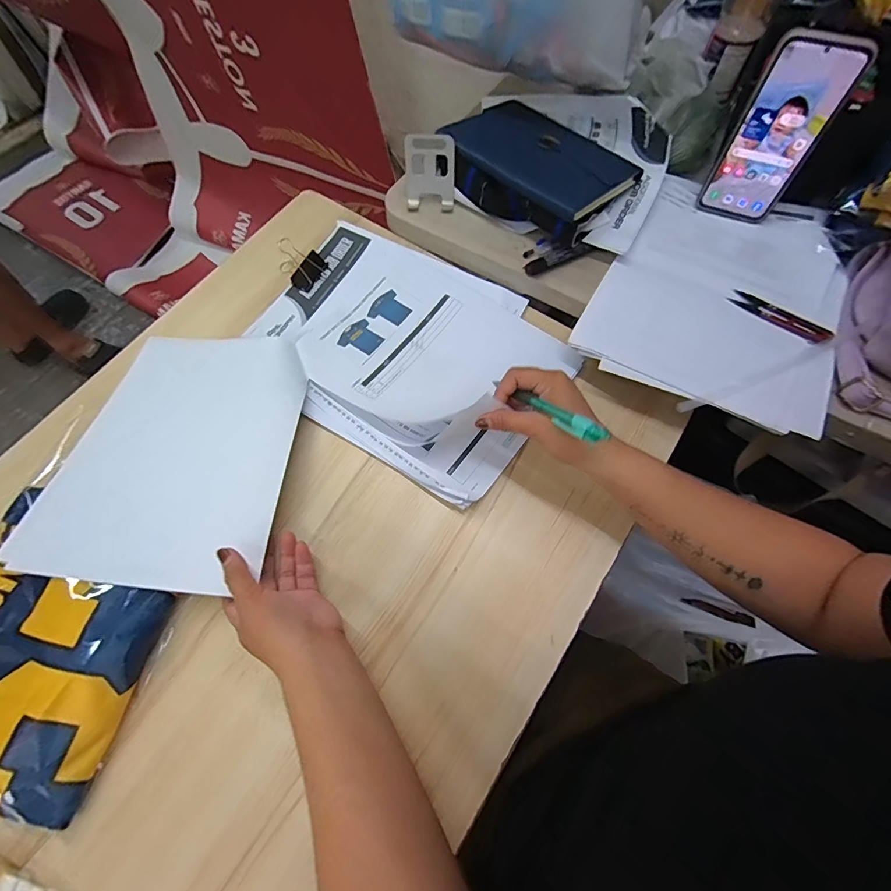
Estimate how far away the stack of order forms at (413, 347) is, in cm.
50.4
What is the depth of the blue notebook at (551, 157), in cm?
52.6
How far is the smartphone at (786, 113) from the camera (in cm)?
45.9
